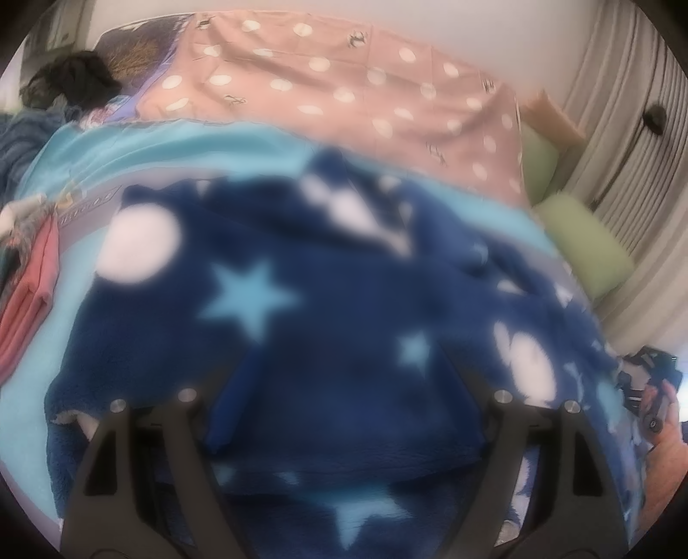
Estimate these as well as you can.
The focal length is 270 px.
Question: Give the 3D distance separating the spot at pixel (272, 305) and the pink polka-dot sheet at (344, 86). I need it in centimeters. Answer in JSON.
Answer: {"estimate_cm": 84.3}

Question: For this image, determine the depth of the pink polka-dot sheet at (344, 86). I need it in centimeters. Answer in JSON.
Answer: {"estimate_cm": 70.5}

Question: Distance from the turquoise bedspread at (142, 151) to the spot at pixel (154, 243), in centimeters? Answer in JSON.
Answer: {"estimate_cm": 38.1}

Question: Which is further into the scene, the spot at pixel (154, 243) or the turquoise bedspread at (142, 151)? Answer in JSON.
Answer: {"estimate": "turquoise bedspread at (142, 151)"}

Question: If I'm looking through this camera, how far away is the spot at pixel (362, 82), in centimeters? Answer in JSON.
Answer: {"estimate_cm": 72.9}

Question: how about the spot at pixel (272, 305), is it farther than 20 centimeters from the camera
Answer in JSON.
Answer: {"estimate": false}

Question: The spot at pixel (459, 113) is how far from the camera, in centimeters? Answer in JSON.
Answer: {"estimate_cm": 79.4}

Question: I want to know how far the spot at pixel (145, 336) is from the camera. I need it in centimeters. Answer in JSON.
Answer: {"estimate_cm": 9.6}

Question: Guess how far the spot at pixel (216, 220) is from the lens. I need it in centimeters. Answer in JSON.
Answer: {"estimate_cm": 15.5}

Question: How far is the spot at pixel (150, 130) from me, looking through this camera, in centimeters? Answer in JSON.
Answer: {"estimate_cm": 38.4}

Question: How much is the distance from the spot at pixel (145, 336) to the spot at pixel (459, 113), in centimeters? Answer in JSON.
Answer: {"estimate_cm": 107.3}

